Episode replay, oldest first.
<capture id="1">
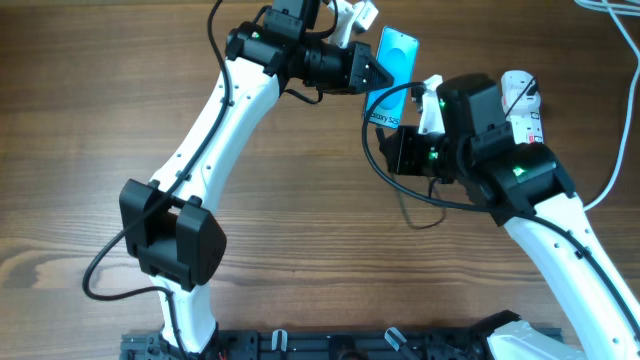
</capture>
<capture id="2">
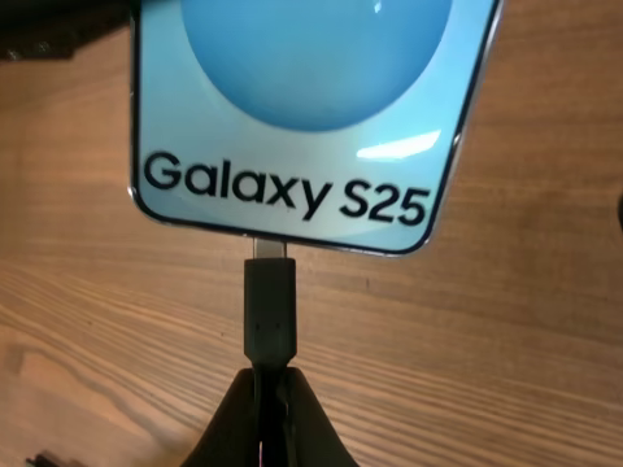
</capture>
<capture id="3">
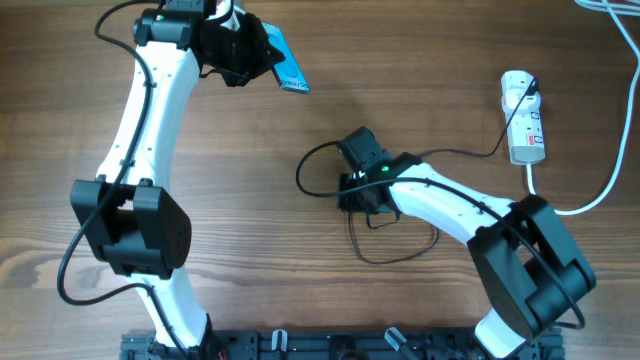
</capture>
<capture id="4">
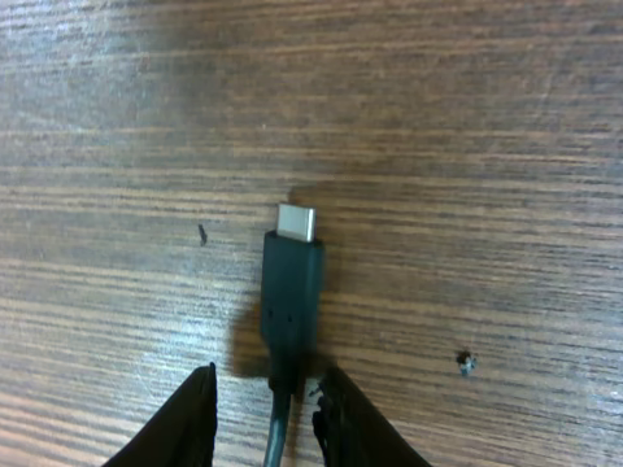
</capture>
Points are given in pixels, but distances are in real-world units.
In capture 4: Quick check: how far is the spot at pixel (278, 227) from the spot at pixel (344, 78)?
3.2 cm
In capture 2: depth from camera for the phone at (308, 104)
8.7 cm
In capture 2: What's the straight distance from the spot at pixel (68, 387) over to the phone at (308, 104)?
54.8 cm
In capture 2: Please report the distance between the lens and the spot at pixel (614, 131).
27.8 cm
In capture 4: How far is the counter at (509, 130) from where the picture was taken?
7.7 cm
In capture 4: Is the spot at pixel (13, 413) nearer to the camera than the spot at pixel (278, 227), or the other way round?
The spot at pixel (278, 227)
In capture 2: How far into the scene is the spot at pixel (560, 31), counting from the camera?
29.5 cm
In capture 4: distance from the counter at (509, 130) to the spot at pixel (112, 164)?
8.1 cm
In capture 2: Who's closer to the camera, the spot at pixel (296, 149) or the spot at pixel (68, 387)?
The spot at pixel (296, 149)
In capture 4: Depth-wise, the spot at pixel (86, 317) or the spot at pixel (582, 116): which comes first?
The spot at pixel (582, 116)
